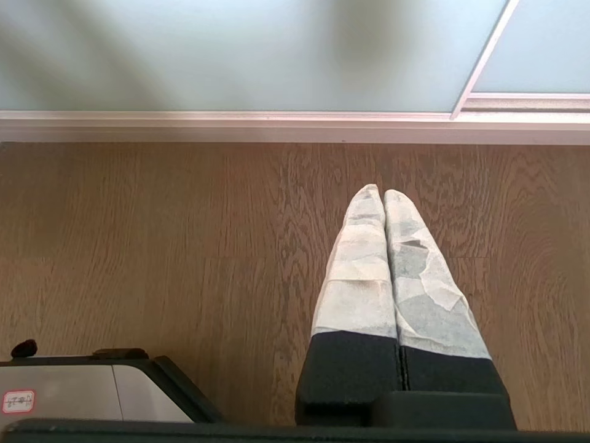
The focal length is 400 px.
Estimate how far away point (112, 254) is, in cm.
72.5
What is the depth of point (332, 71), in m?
0.596
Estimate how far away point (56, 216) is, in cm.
74.0
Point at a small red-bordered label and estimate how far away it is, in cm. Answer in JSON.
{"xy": [18, 399], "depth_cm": 41.6}
